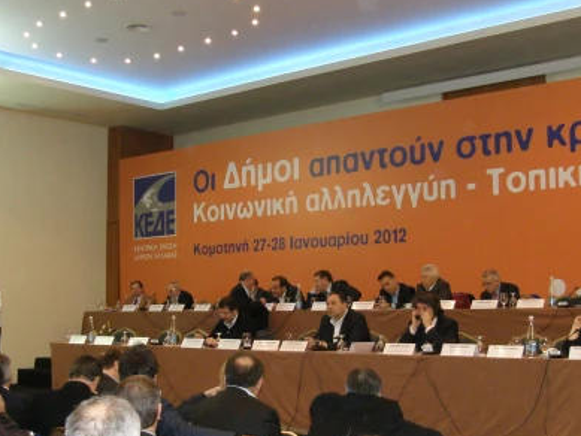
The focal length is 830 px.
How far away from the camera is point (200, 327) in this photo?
8928mm

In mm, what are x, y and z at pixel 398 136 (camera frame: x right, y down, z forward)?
(1269, -955, 9871)

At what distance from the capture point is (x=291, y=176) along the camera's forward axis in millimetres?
10771

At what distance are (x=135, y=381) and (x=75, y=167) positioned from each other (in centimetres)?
964

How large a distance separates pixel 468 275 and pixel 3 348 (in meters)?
6.15

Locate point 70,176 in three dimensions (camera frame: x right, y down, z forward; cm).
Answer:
(-323, -60, 1223)

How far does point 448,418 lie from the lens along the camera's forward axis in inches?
215

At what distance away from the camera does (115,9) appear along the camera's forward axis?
8.46 meters

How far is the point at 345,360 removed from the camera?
597 centimetres

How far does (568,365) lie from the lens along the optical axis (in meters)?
4.95

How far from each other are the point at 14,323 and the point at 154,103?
3.55 m

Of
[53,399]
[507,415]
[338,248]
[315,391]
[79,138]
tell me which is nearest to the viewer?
[53,399]

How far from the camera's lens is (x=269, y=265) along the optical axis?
1087 cm

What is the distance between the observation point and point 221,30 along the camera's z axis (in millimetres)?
9144

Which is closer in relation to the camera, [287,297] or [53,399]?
[53,399]

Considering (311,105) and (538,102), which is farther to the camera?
(311,105)

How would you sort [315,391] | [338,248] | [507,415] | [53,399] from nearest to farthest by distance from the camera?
1. [53,399]
2. [507,415]
3. [315,391]
4. [338,248]

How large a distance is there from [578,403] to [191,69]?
23.0 ft

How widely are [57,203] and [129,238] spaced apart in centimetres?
114

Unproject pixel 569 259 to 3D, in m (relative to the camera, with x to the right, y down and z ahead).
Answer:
(2.85, 0.42, 8.46)

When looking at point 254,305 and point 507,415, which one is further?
point 254,305

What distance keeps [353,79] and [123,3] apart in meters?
3.16

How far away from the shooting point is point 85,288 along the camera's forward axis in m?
12.2
